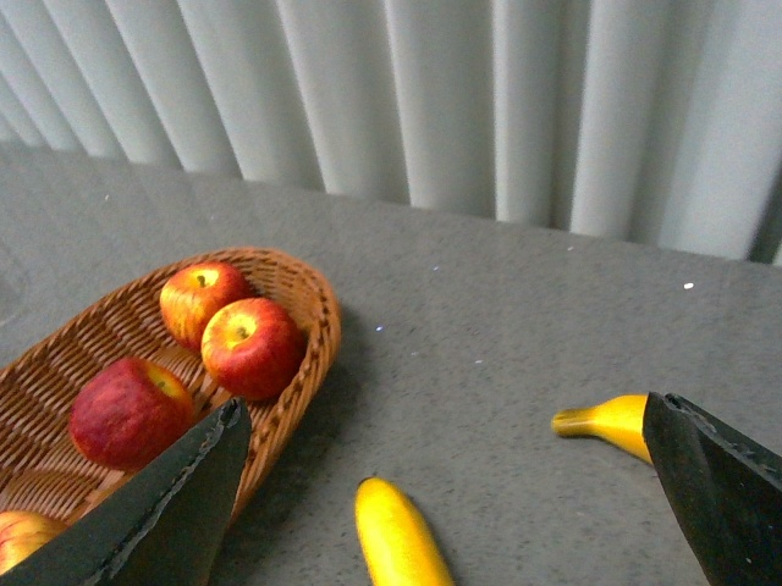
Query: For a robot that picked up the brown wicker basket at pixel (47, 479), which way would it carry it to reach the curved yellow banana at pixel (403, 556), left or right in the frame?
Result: Right.
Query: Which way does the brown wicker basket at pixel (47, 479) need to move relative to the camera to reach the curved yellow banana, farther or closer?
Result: Closer.
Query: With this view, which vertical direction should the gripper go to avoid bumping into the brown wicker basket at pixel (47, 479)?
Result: Up.
